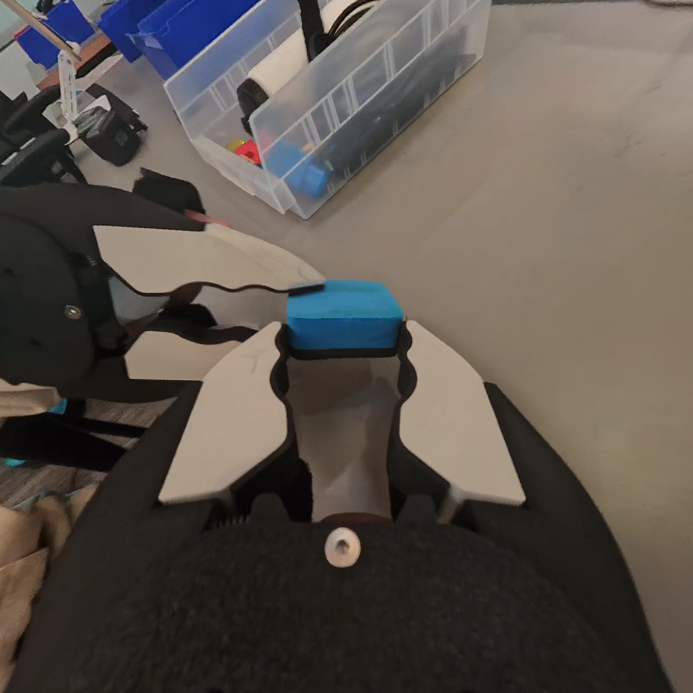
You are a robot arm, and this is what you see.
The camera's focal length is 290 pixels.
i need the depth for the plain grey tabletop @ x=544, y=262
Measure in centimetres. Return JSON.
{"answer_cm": 19.7}
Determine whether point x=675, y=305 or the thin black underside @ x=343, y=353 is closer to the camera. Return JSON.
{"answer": "thin black underside @ x=343, y=353"}
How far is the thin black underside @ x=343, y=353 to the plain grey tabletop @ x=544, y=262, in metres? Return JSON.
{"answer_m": 0.162}
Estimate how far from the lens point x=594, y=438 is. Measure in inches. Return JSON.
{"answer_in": 5.9}
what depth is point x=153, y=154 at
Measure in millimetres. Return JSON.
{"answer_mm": 549}
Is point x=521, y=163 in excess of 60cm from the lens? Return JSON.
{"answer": false}
